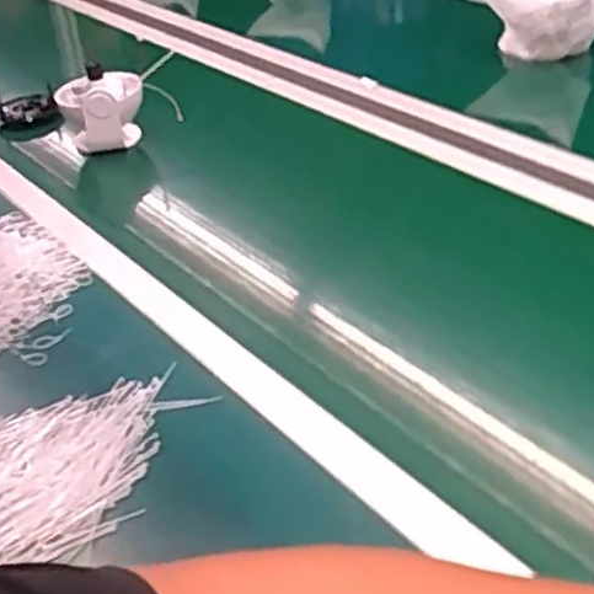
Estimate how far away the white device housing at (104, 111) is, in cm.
122.2
